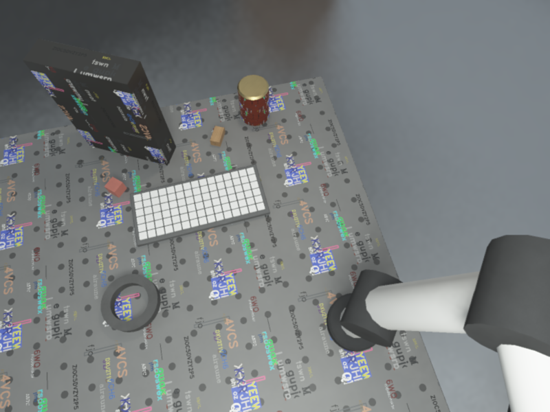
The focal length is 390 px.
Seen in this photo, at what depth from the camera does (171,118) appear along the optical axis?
99.7 centimetres

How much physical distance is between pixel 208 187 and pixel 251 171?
0.349 feet

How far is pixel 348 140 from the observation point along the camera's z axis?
6.059 feet

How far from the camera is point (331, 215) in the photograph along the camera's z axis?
889 millimetres

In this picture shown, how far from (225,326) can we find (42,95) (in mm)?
1769

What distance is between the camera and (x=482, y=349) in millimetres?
1467

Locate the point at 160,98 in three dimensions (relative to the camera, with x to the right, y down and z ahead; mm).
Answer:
(-573, -539, 1944)

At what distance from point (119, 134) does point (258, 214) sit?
0.354m

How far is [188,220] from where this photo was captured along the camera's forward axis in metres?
0.868

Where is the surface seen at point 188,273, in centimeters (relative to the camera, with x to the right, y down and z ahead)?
(-18.7, 14.5, 83.3)

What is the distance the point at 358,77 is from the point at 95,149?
4.795 feet

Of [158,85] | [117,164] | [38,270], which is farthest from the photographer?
[158,85]

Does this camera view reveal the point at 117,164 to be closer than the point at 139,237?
No

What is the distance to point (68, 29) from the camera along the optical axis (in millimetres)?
2135

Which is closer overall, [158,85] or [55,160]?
[55,160]

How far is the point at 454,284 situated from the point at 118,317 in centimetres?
65.4

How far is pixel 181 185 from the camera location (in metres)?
0.901

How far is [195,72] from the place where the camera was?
2.013 meters

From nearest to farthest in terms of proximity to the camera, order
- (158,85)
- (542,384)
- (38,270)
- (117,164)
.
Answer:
(542,384) < (38,270) < (117,164) < (158,85)

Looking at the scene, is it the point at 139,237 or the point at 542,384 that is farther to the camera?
the point at 139,237

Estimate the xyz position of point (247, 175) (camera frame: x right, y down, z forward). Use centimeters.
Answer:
(-6.6, -7.2, 91.5)

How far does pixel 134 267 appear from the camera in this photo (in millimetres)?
838

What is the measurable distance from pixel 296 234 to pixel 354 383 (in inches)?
12.66
